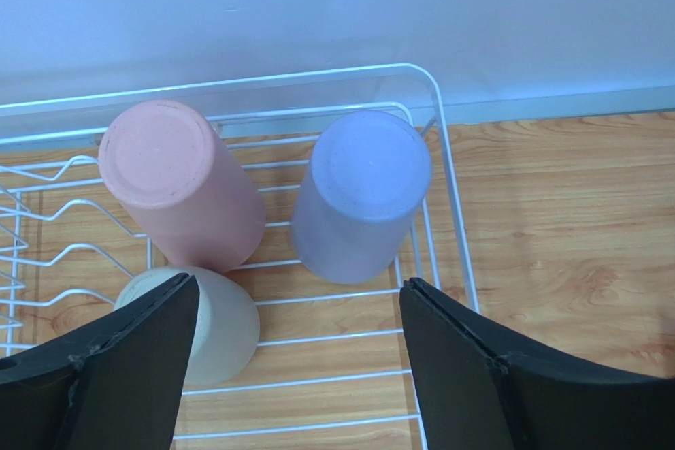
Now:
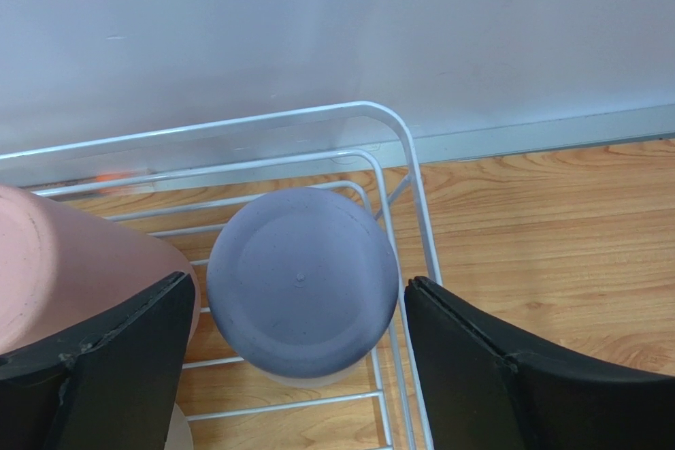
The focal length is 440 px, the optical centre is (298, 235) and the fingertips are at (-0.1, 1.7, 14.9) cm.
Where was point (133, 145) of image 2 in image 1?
[240, 87]
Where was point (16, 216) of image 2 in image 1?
[186, 119]
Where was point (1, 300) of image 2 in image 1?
[179, 170]
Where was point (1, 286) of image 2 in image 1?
[178, 162]
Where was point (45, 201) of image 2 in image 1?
[200, 113]
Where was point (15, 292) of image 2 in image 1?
[188, 166]
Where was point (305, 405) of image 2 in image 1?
[343, 297]
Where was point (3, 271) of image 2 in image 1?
[179, 153]
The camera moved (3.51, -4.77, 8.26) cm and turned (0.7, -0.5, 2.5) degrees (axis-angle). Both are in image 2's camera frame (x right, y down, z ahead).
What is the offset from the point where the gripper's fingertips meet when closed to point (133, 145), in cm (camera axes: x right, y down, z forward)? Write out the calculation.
In image 1: (240, 87)
Lens distortion: small
Corrected for the turn = (240, 87) rotated by (-0.7, 0.5, -2.5) degrees = (238, 96)
Parallax in x = 238 - 133 = 105 px
Pixels from centre = 238 - 298 = -60 px
Depth = (focal length * move right - pixels from centre * move ahead) / parallax = (440 * 3.51 - (-60) * 8.26) / 105 = (1544.4 - (-495.6)) / 105 = 2040 / 105 = 19.4 cm
Right of the camera = (x - centre x) * depth / focal length = (133 - 298) * 19.4 / 440 = -7.3 cm
Down from the camera = (y - centre y) * depth / focal length = (145 - 235) * 19.4 / 440 = -4.0 cm
From the fingertips = (right, down, depth) - fingertips = (-7.3, -4.0, 19.4) - (-0.1, 1.7, 14.9) = (-7.2, -5.7, 4.5) cm
If I closed now, would that point be between the fingertips? no
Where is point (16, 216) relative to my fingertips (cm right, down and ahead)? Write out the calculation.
In image 1: (186, 119)
Lens distortion: small
Corrected for the turn = (186, 119) rotated by (-0.7, 0.5, -2.5) degrees = (186, 130)
Parallax in x = 186 - 16 = 170 px
Pixels from centre = 186 - 298 = -112 px
Depth = (focal length * move right - pixels from centre * move ahead) / parallax = (440 * 3.51 - (-112) * 8.26) / 170 = (1544.4 - (-925.12)) / 170 = 2469.52 / 170 = 14.5 cm
Right of the camera = (x - centre x) * depth / focal length = (16 - 298) * 14.5 / 440 = -9.3 cm
Down from the camera = (y - centre y) * depth / focal length = (216 - 235) * 14.5 / 440 = -0.6 cm
From the fingertips = (right, down, depth) - fingertips = (-9.3, -0.6, 14.5) - (-0.1, 1.7, 14.9) = (-9.2, -2.3, -0.4) cm
If I closed now, would that point be between the fingertips? no
